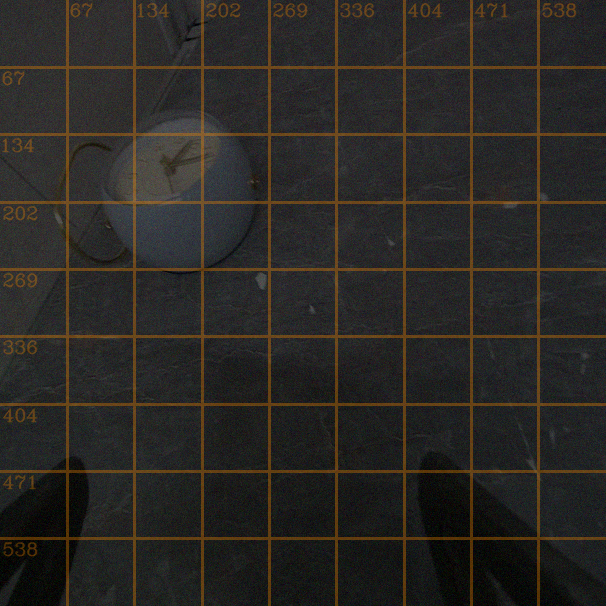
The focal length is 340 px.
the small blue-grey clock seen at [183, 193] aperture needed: 9.3 cm
